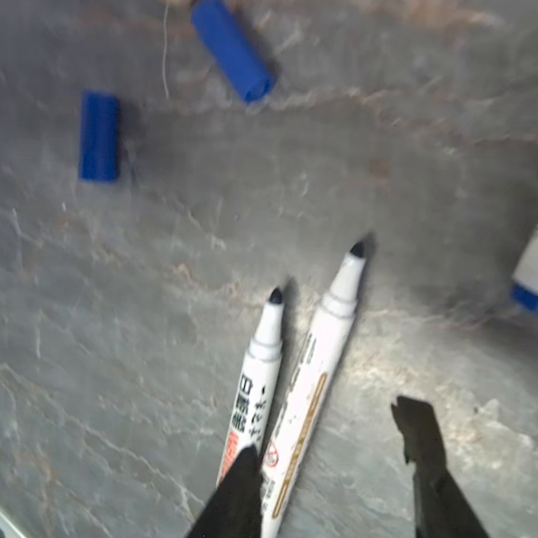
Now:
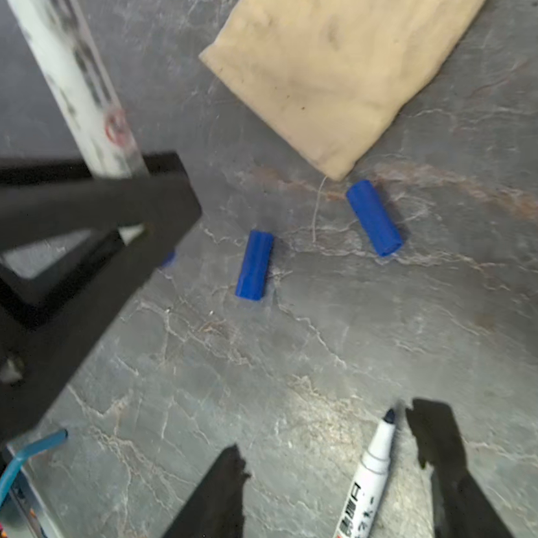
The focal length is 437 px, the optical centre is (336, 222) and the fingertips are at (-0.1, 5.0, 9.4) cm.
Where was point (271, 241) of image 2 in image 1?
[115, 105]
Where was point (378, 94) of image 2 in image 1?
out of view
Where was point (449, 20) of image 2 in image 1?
out of view
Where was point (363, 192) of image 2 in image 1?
[217, 18]
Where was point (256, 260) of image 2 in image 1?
[99, 133]
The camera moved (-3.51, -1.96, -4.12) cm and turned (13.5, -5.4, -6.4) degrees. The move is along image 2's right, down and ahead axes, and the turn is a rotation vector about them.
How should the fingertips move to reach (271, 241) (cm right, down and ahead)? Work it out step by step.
Match in image 1: (115, 105)
Lens distortion: small
Without the rotation = (115, 105) rotated by (-13.5, 5.4, 6.4) degrees = (179, 193)
Parallax in x = 179 - 271 = -92 px
Pixels from centre = 179 - 336 = -157 px
Depth = (focal length · move right - pixels from centre · move ahead) / parallax = (437 · (-3.51) - (-157) · (-4.12)) / (-92) = (-1533.87 - 646.84) / (-92) = -2180.71 / (-92) = 23.7 cm
Right of the camera = (x - centre x) · depth / focal length = (271 - 336) · 23.7 / 437 = -3.5 cm
Down from the camera = (y - centre y) · depth / focal length = (241 - 222) · 23.7 / 437 = 1.0 cm
Offset = (right, down, depth) - fingertips = (-3.5, 1.0, 23.7) - (-0.1, 5.0, 9.4) = (-3.4, -4.0, 14.3) cm
Between the fingers? no
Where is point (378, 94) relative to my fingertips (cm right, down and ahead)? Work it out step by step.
Match in image 1: out of view, so can't triangulate
Depth ≈ 21.2 cm
Right of the camera ≈ 2.0 cm
Down from the camera ≈ -5.8 cm
Offset = (right, down, depth) - fingertips = (2.0, -5.8, 21.2) - (-0.1, 5.0, 9.4) = (2.1, -10.8, 11.8) cm
Between the fingers? no
